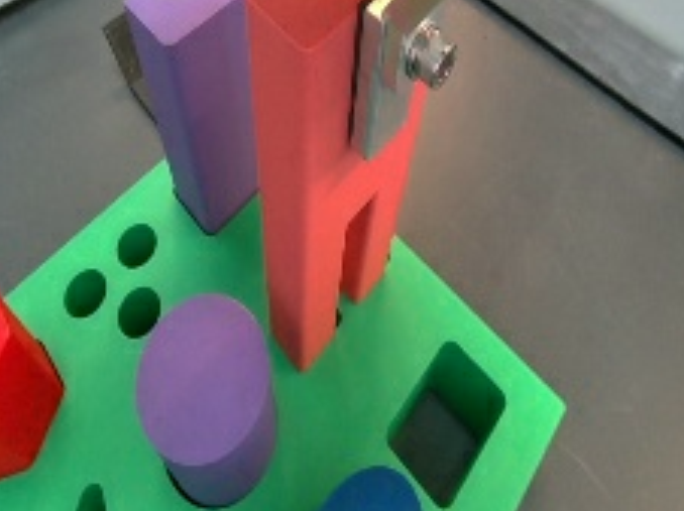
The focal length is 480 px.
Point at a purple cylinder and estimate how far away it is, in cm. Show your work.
Pixel: (207, 397)
Opposite edges: (141, 409), (270, 393)
Apparent size = √((270 - 141)² + (409 - 393)²) = 130 px
Real size ≈ 4.7 cm
Distance from the camera = focal length · real size / apparent size = 480 · 4.7 / 130 = 17.4 cm
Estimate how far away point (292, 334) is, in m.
0.216
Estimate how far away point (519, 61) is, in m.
0.403
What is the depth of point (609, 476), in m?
0.250
